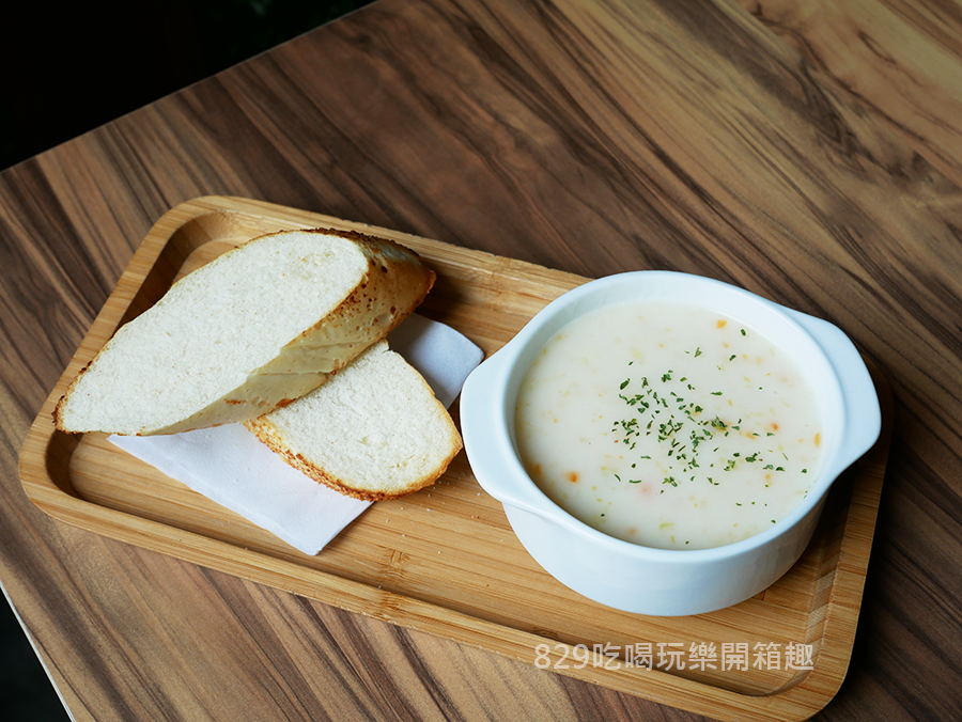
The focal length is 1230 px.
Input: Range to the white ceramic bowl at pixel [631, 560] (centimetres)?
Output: 39.0 centimetres
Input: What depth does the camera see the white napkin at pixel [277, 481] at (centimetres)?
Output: 47.7 centimetres
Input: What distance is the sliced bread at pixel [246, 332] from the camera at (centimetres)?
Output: 49.5 centimetres
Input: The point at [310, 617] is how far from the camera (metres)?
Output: 0.447 metres
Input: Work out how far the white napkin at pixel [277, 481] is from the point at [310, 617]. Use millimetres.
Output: 58 millimetres
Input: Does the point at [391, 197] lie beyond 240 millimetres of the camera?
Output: yes
